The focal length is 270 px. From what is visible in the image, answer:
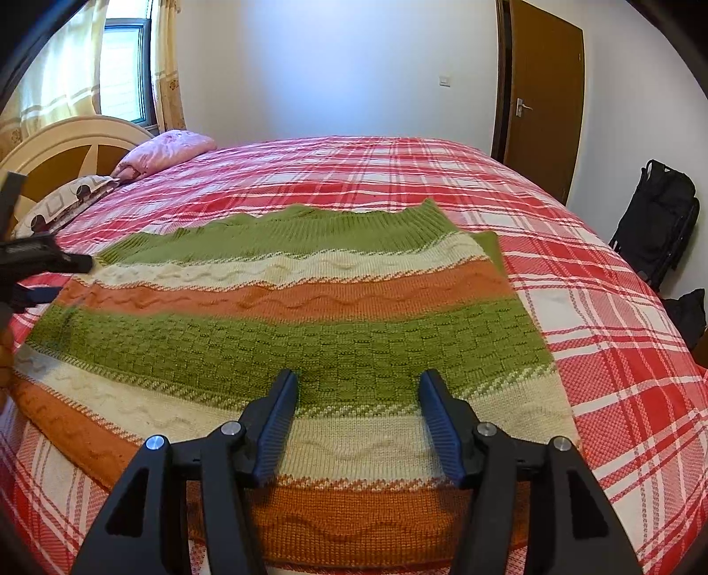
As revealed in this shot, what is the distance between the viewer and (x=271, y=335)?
136mm

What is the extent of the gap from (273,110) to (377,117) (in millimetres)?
796

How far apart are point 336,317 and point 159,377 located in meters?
0.10

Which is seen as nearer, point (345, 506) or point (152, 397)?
point (345, 506)

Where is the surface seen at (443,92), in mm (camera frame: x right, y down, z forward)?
(630, -1569, 1500)

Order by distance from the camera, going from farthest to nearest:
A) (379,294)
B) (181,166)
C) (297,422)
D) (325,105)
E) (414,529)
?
1. (325,105)
2. (181,166)
3. (379,294)
4. (297,422)
5. (414,529)

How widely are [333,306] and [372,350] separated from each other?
3.7cm

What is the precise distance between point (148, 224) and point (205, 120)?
2.10 meters

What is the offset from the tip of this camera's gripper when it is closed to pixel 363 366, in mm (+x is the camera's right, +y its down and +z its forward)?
(1, -8, -5)

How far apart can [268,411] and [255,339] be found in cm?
5.6

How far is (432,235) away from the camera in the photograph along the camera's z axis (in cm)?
20.8

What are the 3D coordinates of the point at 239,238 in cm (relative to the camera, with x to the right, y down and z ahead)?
(-11.0, -6.2, 23.3)

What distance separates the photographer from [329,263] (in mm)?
184

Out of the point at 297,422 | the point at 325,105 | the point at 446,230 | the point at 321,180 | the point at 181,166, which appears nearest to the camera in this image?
the point at 297,422

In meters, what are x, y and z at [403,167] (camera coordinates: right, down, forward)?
(0.091, -0.272, 0.489)

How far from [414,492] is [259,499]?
0.06 metres

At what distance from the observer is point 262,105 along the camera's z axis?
5.256 ft

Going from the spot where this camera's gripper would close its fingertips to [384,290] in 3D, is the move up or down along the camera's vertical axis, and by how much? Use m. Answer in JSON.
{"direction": "up", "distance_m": 0.045}

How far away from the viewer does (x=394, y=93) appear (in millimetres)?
1550

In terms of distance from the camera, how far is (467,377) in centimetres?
11.4

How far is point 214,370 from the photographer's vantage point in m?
0.12

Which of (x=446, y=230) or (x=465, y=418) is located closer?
(x=465, y=418)

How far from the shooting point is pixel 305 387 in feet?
0.38

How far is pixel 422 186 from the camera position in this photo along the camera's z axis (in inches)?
15.03

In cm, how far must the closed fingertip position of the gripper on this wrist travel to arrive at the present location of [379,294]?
5.3

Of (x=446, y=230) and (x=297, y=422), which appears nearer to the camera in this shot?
(x=297, y=422)

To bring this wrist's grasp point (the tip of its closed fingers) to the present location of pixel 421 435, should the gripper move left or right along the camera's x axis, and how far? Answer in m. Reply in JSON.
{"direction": "right", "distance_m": 0.024}
